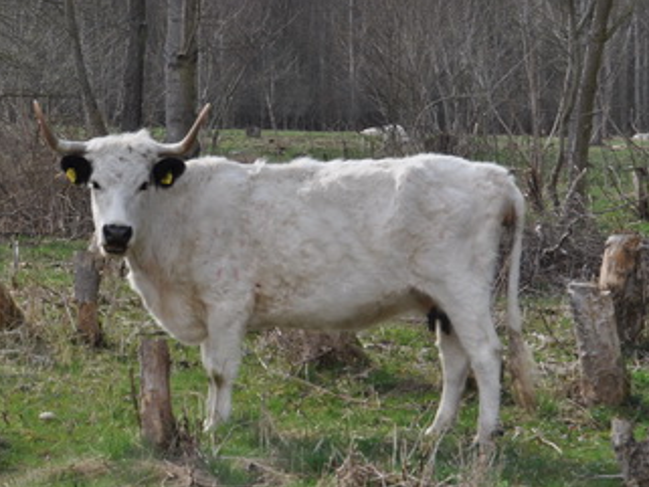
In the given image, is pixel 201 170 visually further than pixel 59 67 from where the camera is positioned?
No

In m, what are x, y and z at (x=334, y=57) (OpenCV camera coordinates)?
(0.47, -8.95, 57.85)

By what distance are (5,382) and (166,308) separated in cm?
149

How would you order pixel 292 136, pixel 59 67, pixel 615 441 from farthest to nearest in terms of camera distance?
pixel 292 136, pixel 59 67, pixel 615 441

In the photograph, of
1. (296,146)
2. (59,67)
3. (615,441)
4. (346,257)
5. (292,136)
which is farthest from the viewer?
(292,136)

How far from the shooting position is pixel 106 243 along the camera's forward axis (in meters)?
7.42

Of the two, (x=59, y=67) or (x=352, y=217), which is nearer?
(x=352, y=217)

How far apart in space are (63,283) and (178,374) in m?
3.29

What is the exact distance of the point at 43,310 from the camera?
10.3 metres

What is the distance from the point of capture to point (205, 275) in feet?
25.6

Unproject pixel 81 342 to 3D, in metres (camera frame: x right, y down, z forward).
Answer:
(-1.98, 0.81, 9.69)

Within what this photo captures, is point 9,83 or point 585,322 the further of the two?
point 9,83

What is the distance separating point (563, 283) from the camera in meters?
12.4

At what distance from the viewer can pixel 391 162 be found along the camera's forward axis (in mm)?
7785

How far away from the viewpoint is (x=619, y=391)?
8.27 meters

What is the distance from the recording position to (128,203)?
24.8 ft

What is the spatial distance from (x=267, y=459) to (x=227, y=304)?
1.38m

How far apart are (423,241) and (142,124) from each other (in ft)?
40.9

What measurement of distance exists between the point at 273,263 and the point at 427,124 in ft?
27.0

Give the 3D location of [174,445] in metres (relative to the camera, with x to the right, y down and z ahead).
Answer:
(-0.85, 1.15, 6.78)

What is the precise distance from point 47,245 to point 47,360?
18.3 ft

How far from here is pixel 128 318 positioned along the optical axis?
423 inches

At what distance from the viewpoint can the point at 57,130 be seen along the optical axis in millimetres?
18577
